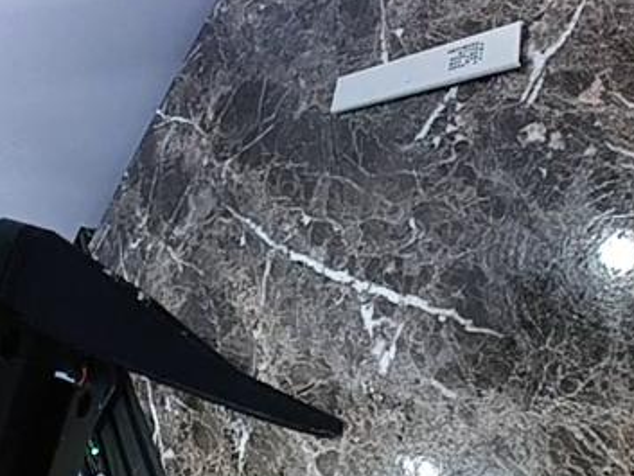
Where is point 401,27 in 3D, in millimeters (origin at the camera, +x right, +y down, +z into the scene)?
(58, -138, 391)

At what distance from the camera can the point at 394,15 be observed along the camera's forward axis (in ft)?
1.319

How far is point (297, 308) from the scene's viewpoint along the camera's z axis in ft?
1.255

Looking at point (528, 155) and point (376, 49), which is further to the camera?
point (376, 49)

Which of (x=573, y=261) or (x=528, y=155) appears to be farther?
(x=528, y=155)

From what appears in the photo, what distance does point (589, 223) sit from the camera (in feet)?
0.825

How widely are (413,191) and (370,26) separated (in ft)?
0.485

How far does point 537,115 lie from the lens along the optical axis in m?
0.289

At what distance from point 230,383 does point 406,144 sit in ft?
0.832

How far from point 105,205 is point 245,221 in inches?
14.62

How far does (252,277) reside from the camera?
0.432 m

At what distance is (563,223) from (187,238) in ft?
1.132

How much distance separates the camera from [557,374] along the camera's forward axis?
241mm

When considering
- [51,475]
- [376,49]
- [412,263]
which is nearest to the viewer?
[51,475]

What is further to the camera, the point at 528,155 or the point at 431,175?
the point at 431,175

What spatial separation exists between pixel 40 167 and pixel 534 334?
2.068 ft

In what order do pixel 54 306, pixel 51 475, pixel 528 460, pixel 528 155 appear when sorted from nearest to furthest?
pixel 54 306 → pixel 51 475 → pixel 528 460 → pixel 528 155

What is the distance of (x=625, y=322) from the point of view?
8.84 inches

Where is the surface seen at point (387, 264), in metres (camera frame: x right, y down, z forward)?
(0.038, 0.015, 0.337)

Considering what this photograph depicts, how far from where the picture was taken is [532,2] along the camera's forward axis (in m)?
0.310

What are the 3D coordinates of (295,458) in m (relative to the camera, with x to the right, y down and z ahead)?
(-0.010, 0.127, 0.339)

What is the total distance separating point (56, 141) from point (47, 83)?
0.073 metres

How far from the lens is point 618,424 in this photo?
0.213 meters
